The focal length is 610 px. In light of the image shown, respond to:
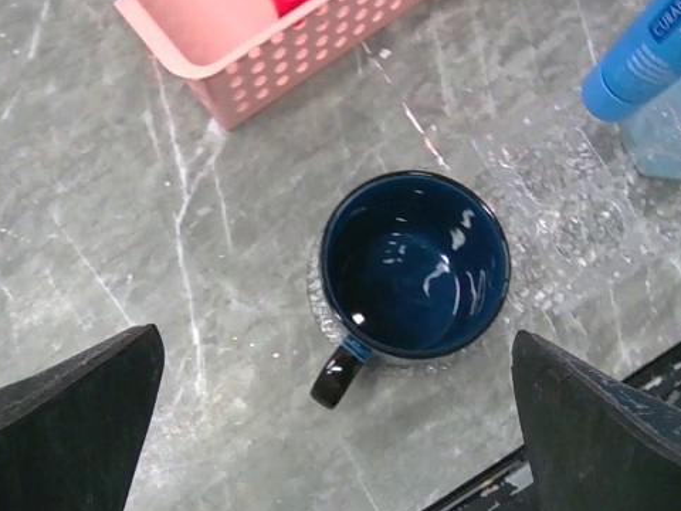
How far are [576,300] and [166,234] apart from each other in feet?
0.830

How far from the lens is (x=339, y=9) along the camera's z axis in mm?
347

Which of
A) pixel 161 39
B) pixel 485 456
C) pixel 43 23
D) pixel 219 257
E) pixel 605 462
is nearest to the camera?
pixel 605 462

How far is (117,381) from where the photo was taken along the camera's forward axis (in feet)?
0.403

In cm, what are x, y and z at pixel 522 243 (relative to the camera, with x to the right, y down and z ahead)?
(11.3, -0.7, 37.6)

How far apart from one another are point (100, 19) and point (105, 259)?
164 mm

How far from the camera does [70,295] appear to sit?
366 mm

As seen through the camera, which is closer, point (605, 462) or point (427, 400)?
point (605, 462)

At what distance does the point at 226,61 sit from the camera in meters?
0.311

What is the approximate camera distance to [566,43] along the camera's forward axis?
1.351 feet

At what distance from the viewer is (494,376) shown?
357 millimetres

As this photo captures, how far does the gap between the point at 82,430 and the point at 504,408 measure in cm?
28.8

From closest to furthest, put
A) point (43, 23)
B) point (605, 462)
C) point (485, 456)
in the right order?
point (605, 462) → point (485, 456) → point (43, 23)

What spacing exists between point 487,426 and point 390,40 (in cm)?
25.5

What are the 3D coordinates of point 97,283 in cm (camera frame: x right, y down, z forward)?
(-14.5, 1.7, 36.8)

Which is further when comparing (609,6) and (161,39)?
(609,6)

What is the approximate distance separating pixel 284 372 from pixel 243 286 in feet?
0.188

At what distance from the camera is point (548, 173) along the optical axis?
1.272 ft

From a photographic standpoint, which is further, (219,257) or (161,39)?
(219,257)

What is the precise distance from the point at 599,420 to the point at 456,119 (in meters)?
0.326

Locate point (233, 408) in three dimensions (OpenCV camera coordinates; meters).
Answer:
(-0.061, 0.088, 0.351)

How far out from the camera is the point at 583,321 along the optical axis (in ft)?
1.199

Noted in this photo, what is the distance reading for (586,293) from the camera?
370mm
